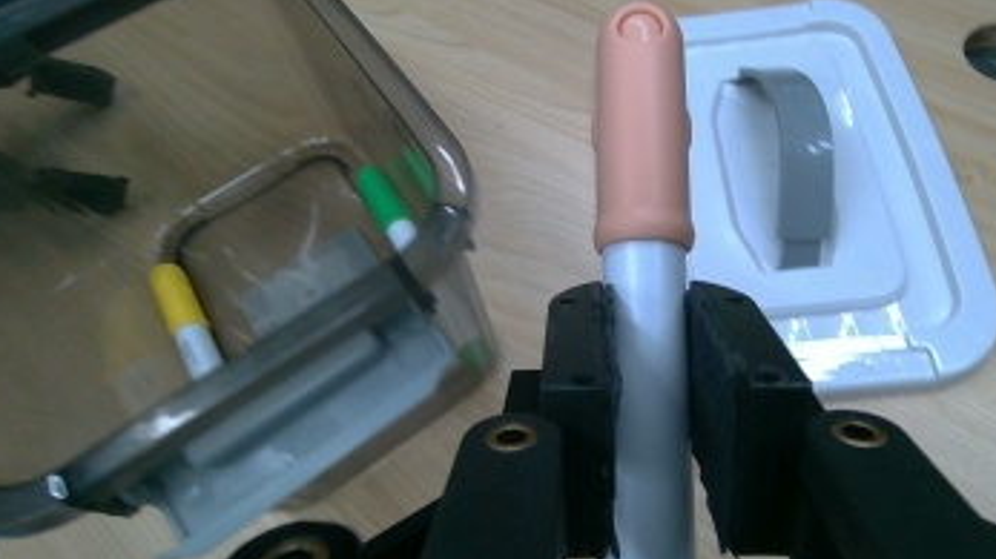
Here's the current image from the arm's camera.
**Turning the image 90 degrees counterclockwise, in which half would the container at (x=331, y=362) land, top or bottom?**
bottom

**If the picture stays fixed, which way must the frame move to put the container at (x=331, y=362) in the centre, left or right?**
left

